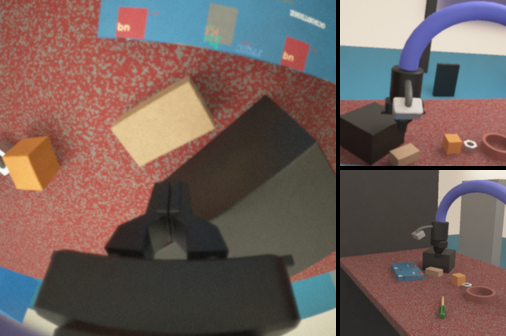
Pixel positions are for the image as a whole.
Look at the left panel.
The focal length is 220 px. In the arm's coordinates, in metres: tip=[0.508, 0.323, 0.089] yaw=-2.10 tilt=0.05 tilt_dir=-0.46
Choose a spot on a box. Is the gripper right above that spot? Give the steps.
Box: pixel (164, 122)
Where the gripper would land: (178, 137)
Error right in the picture ≈ -0.007 m
Error up in the picture ≈ 0.025 m
Picture right, in the arm's axes = (cos(yaw), sin(yaw)) = (cos(-2.10), sin(-2.10)) = (-0.505, -0.863)
Picture up, in the arm's axes = (-sin(yaw), cos(yaw)) = (0.863, -0.505)
Move = error right × picture right + error up × picture up = -0.007 × (-0.505, -0.863) + 0.025 × (0.863, -0.505) = (0.025, -0.007) m
Target = tip + move = (0.508, 0.323) + (0.025, -0.007) = (0.533, 0.316) m
Distance to move = √(0.025² + (-0.007)²) = 0.026 m
Lined up (within 0.02 m)? 0.026 ≥ 0.02, so no
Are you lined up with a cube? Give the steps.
Cube: pixel (31, 163)
Where the gripper would land: (178, 137)
Error right in the picture ≈ -0.123 m
Error up in the picture ≈ -0.002 m
Picture right, in the arm's axes = (cos(yaw), sin(yaw)) = (cos(-2.10), sin(-2.10)) = (-0.505, -0.863)
Picture up, in the arm's axes = (-sin(yaw), cos(yaw)) = (0.863, -0.505)
Move = error right × picture right + error up × picture up = -0.123 × (-0.505, -0.863) + (-0.002) × (0.863, -0.505) = (0.060, 0.107) m
Target = tip + move = (0.508, 0.323) + (0.060, 0.107) = (0.568, 0.430) m
Distance to move = √(0.060² + 0.107²) = 0.123 m
Lined up (within 0.02 m)? 0.123 ≥ 0.02, so no
